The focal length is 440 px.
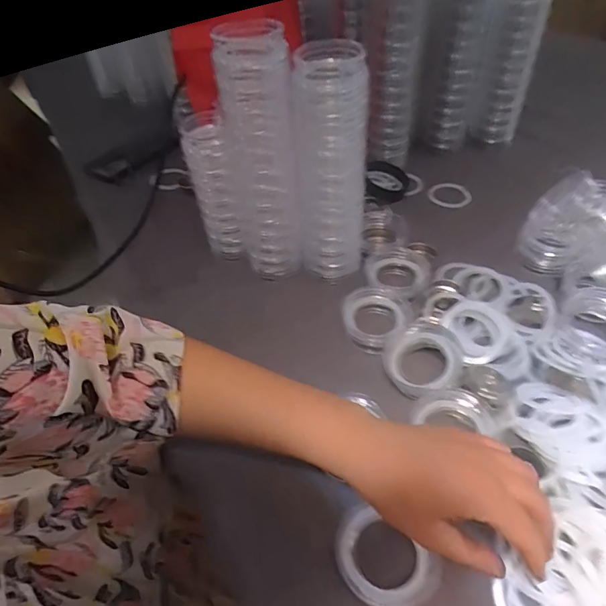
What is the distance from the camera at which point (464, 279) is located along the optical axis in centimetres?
50.4

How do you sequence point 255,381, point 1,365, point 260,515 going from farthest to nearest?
1. point 260,515
2. point 255,381
3. point 1,365

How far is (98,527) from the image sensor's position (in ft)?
1.456

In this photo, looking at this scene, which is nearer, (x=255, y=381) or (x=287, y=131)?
(x=255, y=381)

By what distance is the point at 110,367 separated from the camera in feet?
0.962

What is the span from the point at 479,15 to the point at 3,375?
68.7 cm

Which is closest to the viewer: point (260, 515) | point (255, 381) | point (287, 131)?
point (255, 381)

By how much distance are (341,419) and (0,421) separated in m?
0.195

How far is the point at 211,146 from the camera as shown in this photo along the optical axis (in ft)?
1.550

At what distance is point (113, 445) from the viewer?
1.138 ft

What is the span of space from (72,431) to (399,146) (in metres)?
0.586

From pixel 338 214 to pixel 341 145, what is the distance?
0.244 ft

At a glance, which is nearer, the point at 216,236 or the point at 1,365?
the point at 1,365

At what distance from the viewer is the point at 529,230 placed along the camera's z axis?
526 mm

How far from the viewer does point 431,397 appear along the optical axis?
1.251ft

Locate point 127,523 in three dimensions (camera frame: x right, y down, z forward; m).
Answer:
(-0.187, 0.236, 0.467)

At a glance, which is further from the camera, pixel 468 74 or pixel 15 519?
pixel 468 74

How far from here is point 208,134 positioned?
47.3 cm

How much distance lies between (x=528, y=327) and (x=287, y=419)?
298 mm

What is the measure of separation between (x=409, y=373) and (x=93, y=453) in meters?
0.296

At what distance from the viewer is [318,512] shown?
32.4cm

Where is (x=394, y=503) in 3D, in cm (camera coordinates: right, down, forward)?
(5.4, 11.8, 25.6)

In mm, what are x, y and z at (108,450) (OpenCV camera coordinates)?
(-153, 116, 344)
